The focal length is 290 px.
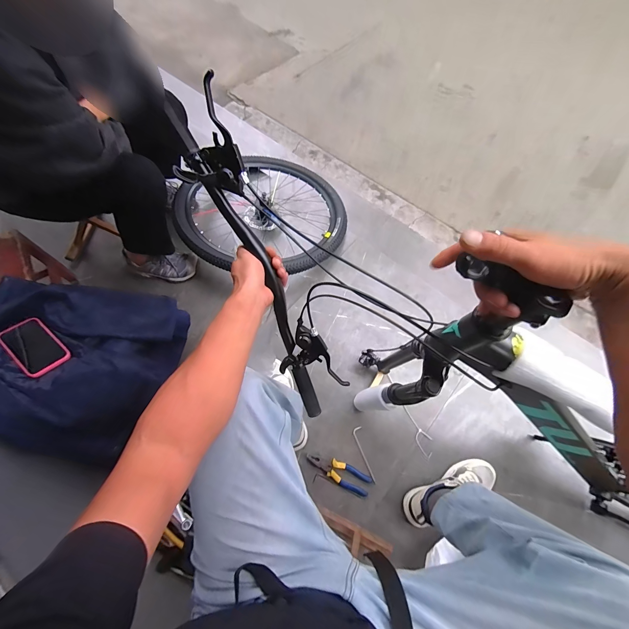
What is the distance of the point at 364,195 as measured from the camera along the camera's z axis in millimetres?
1571

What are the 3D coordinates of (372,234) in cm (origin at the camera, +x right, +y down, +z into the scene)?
(27.7, -37.9, 136.1)

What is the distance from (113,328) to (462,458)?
1024 mm

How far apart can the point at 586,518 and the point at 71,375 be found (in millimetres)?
1358

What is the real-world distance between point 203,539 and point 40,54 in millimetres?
811

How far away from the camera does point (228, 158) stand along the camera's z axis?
0.44 m

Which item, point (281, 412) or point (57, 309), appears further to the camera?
point (57, 309)

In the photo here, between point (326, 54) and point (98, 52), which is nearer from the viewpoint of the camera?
point (98, 52)

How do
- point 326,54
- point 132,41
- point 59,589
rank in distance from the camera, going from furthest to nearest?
point 326,54, point 132,41, point 59,589

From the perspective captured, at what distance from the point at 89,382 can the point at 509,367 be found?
0.81m

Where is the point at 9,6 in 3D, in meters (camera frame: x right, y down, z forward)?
(-0.464, -0.468, 0.437)

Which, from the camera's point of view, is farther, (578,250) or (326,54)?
(326,54)

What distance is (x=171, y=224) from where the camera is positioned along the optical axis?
3.286 ft

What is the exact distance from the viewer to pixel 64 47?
525 millimetres

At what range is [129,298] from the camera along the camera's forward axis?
0.74 m

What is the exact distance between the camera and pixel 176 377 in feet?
1.22

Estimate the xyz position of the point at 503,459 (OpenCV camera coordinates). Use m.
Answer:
(0.549, 0.423, 0.835)

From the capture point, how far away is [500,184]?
161.6 cm

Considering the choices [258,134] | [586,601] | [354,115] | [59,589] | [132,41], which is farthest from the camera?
[354,115]

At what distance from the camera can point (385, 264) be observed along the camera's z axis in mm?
1104

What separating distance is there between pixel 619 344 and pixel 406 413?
692 millimetres

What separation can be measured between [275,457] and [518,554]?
399 mm

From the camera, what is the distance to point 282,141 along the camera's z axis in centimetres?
166.4
